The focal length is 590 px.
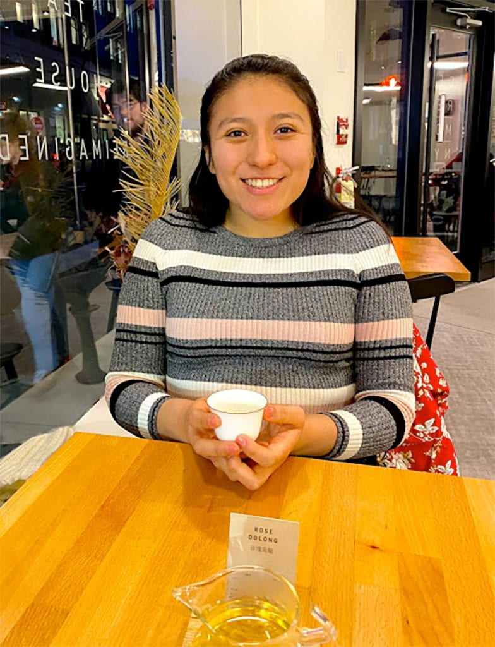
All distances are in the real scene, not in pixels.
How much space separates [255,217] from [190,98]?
236cm

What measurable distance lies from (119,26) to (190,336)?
2228mm

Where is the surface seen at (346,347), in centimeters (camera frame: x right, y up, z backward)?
(20, -5, -119)

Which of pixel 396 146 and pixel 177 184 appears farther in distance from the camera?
pixel 396 146

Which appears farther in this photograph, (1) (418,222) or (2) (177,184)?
(1) (418,222)

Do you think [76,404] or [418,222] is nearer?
[76,404]

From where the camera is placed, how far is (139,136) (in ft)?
8.58

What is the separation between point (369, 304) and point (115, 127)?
2.01 metres

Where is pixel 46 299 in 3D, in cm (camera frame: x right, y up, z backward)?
(-84, 10, -247)

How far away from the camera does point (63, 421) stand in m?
2.66

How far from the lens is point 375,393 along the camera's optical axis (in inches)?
45.0

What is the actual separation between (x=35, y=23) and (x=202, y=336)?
1.55m

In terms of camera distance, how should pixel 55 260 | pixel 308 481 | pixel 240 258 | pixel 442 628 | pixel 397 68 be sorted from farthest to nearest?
pixel 397 68
pixel 55 260
pixel 240 258
pixel 308 481
pixel 442 628

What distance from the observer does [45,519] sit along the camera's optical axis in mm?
796

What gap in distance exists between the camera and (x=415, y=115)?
16.4 ft

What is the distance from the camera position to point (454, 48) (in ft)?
16.9

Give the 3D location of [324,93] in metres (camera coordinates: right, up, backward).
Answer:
(0.50, 1.50, -3.85)

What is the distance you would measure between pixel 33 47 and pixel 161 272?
4.39 ft

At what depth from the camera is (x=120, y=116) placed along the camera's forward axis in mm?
2838

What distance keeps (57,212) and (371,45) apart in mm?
3300

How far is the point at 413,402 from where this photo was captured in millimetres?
1151

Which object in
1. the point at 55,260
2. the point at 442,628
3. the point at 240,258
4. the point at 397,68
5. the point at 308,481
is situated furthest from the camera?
the point at 397,68

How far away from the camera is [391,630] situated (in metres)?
0.61
